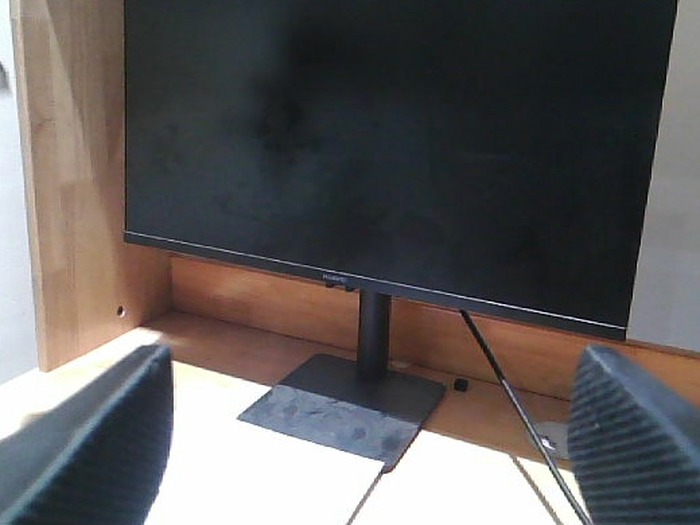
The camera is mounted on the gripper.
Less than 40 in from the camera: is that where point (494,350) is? Yes.
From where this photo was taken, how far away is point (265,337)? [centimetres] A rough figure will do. 90
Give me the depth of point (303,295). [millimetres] 880
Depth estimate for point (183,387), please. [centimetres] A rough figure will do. 76
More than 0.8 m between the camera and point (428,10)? No.
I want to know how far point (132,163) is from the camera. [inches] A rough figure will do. 30
